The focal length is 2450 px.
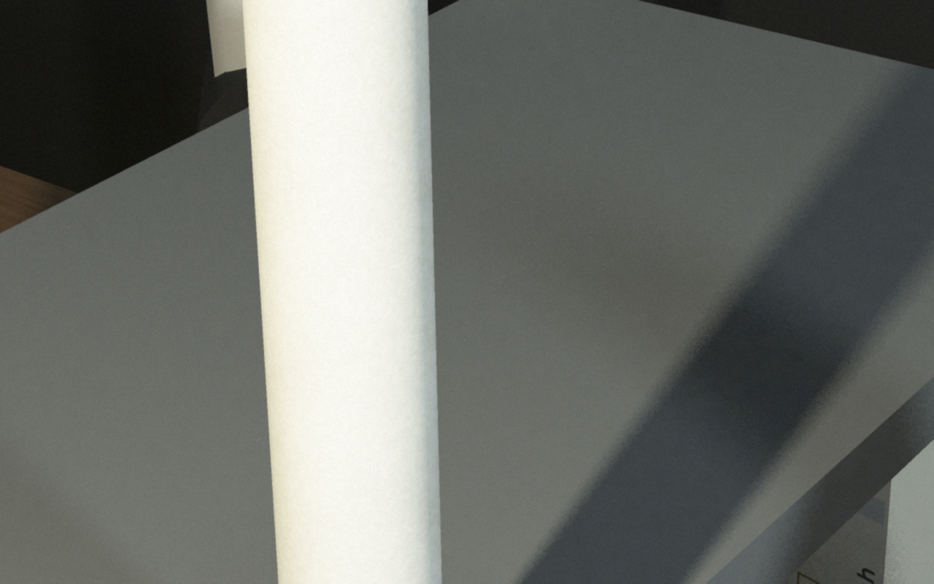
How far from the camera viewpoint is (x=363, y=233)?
272 mm

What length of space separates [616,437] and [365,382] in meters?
0.15

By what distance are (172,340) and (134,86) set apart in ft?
2.24

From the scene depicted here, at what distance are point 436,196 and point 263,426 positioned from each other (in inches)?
3.91

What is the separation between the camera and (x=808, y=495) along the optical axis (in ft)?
1.36

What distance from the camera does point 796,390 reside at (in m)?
0.44

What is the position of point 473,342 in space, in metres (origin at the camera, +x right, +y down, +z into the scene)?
(0.001, 0.010, 0.462)

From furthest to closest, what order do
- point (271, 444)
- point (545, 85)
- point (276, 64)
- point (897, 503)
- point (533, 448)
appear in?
point (545, 85)
point (897, 503)
point (533, 448)
point (271, 444)
point (276, 64)

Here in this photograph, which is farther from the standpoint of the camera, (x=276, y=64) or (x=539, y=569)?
(x=539, y=569)

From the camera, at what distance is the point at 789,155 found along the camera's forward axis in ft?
1.75

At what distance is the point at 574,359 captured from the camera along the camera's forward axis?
455mm

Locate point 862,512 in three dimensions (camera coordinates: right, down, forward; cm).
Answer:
(8.6, 4.8, 53.3)

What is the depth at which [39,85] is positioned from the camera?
1.17 m

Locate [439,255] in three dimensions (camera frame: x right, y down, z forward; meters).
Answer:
(-0.006, -0.007, 0.495)

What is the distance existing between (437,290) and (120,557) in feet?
0.35

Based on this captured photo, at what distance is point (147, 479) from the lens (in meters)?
0.42

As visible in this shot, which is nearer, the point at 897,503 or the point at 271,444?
the point at 271,444

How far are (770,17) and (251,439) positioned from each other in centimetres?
50.7

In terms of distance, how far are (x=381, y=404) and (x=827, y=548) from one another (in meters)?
0.28

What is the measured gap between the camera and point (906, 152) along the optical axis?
53.5 centimetres

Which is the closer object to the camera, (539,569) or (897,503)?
(539,569)

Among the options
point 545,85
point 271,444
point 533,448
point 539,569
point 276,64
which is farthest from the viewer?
point 545,85

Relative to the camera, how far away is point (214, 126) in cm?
55.4
